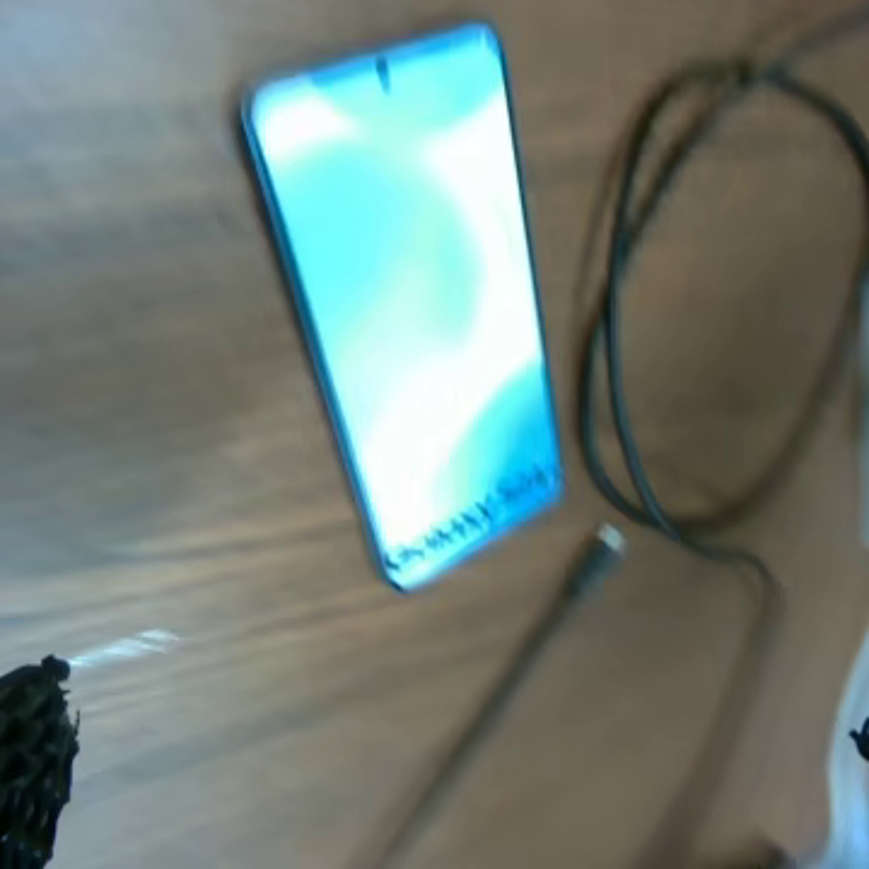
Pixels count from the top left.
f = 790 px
**The phone at pixel 382,129 within 20cm of the fingers' ends?**
yes

